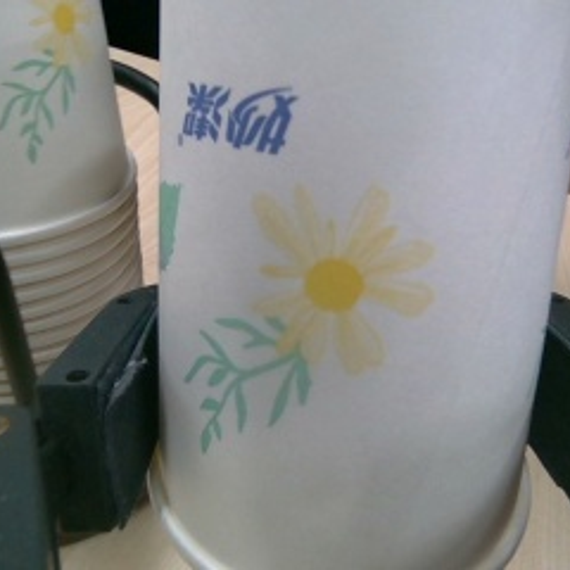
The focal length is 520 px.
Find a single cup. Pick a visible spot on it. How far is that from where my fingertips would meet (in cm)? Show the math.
Where the fingertips would meet: at (332, 314), depth: about 11.2 cm
Single cup: at (352, 271), depth: about 5.0 cm
Forward = object depth - fingertip depth = 5.0 - 11.2 = -6.2 cm
Right of the fingertips: about -0.4 cm
Down from the fingertips: about -0.8 cm
Straight-line distance = sqrt(forward^2 + right^2 + down^2) = sqrt((-6.2)^2 + (-0.4)^2 + (-0.8)^2) = 6.3 cm
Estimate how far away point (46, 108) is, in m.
0.106
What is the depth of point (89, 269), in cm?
13.2
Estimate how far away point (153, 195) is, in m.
0.345
